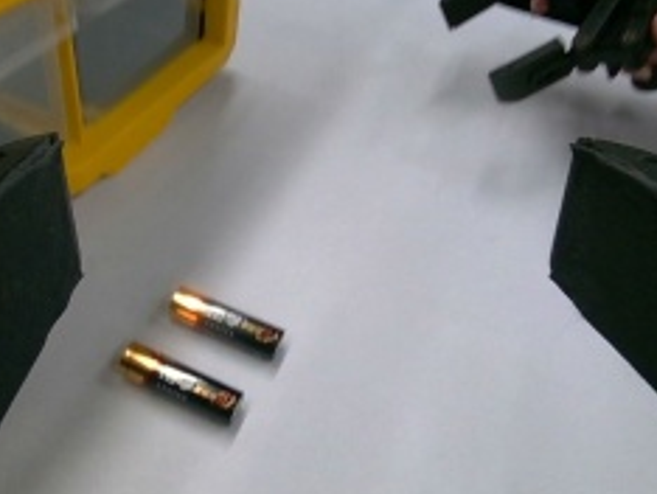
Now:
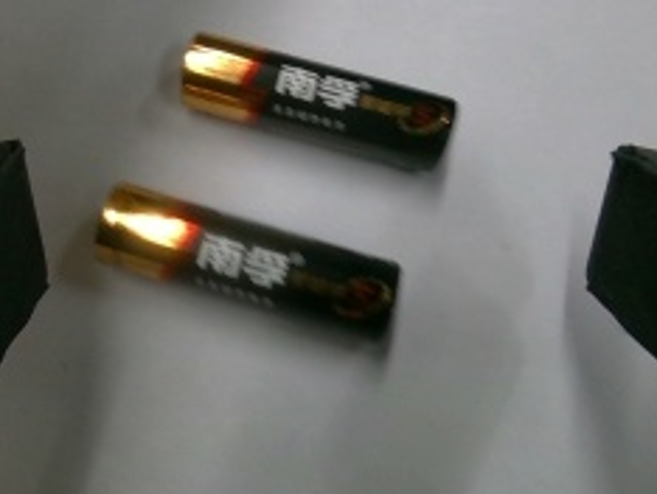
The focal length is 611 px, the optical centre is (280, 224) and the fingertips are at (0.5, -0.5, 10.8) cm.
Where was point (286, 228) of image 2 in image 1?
[199, 370]
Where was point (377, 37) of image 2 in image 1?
[263, 299]
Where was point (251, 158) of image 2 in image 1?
[193, 343]
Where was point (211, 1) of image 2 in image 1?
[191, 273]
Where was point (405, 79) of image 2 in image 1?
[270, 321]
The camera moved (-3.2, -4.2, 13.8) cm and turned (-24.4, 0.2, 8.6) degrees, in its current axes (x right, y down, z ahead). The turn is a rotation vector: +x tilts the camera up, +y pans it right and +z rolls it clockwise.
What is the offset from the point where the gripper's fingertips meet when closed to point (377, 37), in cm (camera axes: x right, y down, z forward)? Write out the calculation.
In image 1: (263, 299)
Lens distortion: small
Without the rotation = (263, 299) rotated by (24.4, -0.2, -8.6) degrees = (252, 36)
Shift in x = 252 - 377 = -125 px
Pixels from centre = 252 - 280 = -28 px
Depth = (focal length * move right - pixels from centre * move ahead) / shift = (611 * (-3.2) - (-28) * 13.8) / (-125) = (-1955.2 - (-386.4)) / (-125) = -1568.8 / (-125) = 12.6 cm
Right of the camera = (x - centre x) * depth / focal length = (377 - 280) * 12.6 / 611 = 2.0 cm
Down from the camera = (y - centre y) * depth / focal length = (37 - 224) * 12.6 / 611 = -3.9 cm
Offset = (right, down, depth) - fingertips = (2.0, -3.9, 12.6) - (0.5, -0.5, 10.8) = (1.5, -3.4, 1.8) cm
Would closing now pinch that exact spot? no
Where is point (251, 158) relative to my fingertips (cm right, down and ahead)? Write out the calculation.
In image 1: (193, 343)
Lens distortion: small
Without the rotation = (193, 343) rotated by (24.4, -0.2, -8.6) degrees = (189, 92)
Shift in y = 92 - 158 = -66 px
Pixels from centre = 92 - 224 = -132 px
Depth = (focal length * move down - pixels from centre * move ahead) / shift = (611 * (-4.2) - (-132) * 13.8) / (-66) = (-2566.2 - (-1821.6)) / (-66) = -744.6 / (-66) = 11.3 cm
Right of the camera = (x - centre x) * depth / focal length = (251 - 280) * 11.3 / 611 = -0.5 cm
Down from the camera = (y - centre y) * depth / focal length = (158 - 224) * 11.3 / 611 = -1.2 cm
Offset = (right, down, depth) - fingertips = (-0.5, -1.2, 11.3) - (0.5, -0.5, 10.8) = (-1.0, -0.7, 0.5) cm
Would closing now pinch that exact spot? maybe
